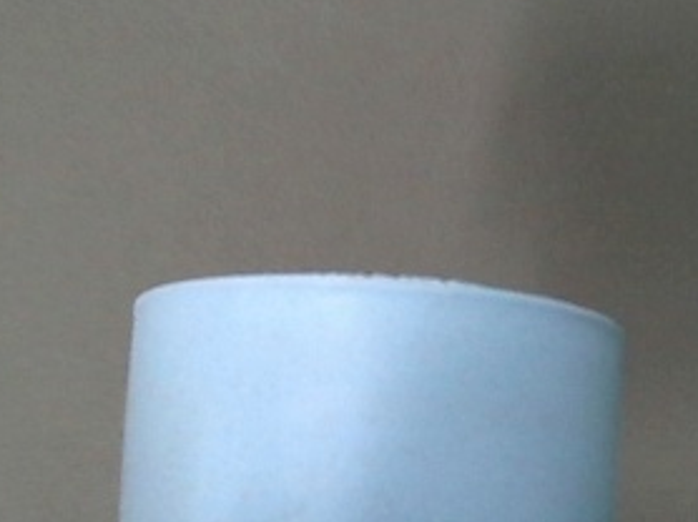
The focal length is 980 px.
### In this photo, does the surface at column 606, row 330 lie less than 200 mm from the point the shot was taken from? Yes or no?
Yes.

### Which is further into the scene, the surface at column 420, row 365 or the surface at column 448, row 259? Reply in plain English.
That would be the surface at column 448, row 259.

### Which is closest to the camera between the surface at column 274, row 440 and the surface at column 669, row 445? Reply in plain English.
The surface at column 274, row 440 sits closer.

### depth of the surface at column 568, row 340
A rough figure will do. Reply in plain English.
120 mm from the camera.

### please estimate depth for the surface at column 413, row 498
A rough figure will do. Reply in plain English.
Approximately 109 mm.

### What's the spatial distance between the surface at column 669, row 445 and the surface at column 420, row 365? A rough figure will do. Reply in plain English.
It comes to 234 mm.

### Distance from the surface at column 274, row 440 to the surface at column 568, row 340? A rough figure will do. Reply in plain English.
Best guess: 38 mm.

